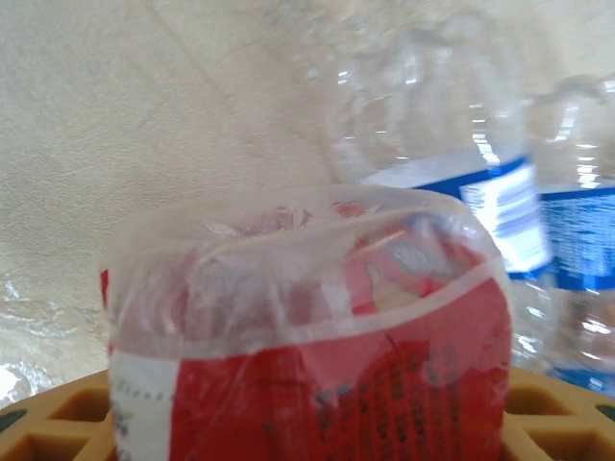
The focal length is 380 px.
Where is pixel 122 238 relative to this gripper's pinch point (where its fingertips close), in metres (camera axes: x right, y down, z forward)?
(-0.061, -0.031, 0.029)

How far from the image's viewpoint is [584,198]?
0.486 ft

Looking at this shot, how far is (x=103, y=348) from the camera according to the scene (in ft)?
0.413

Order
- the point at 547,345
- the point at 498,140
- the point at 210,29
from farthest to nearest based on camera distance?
the point at 547,345 > the point at 210,29 > the point at 498,140

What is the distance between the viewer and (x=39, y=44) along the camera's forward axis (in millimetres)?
114

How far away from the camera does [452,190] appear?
0.117 meters

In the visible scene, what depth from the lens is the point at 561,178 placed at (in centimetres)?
15.6

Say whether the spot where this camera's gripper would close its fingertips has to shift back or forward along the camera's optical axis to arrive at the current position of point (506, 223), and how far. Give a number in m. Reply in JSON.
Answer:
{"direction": "forward", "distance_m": 0.022}

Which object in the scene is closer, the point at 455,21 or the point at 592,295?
the point at 592,295

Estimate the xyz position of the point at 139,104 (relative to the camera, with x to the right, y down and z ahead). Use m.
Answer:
(-0.055, -0.042, 0.126)

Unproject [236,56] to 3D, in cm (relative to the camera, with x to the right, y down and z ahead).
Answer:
(-2.5, -6.4, 13.8)

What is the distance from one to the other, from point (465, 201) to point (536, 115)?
0.301ft

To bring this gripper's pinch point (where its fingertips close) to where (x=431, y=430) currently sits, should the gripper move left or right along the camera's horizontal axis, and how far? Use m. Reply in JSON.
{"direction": "right", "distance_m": 0.017}

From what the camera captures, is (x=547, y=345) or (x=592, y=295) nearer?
(x=592, y=295)

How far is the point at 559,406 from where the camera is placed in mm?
62

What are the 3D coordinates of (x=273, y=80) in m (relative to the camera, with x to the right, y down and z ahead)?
(-0.012, -0.057, 0.144)

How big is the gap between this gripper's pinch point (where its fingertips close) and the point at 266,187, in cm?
7.3

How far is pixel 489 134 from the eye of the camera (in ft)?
0.367

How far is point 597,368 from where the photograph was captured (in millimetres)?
169

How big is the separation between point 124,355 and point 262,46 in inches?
4.90

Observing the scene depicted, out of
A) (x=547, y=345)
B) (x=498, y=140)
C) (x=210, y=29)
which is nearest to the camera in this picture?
(x=498, y=140)

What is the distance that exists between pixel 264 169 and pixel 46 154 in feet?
0.234

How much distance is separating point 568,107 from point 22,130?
0.208 meters

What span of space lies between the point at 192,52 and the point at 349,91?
61 mm

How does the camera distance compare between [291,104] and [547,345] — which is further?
[547,345]

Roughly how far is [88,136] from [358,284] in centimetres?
10.7

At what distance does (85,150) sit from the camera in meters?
0.120
